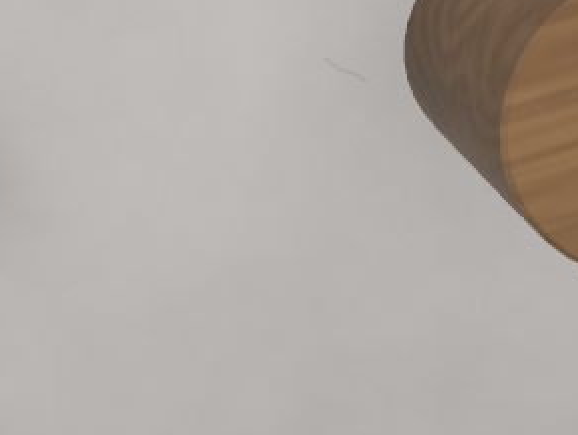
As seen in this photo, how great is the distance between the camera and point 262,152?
0.259 metres

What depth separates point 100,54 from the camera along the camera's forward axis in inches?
9.76

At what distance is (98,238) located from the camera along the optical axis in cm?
26.2

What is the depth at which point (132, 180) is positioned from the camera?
0.847 ft

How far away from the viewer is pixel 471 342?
279 mm

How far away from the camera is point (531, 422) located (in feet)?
0.942
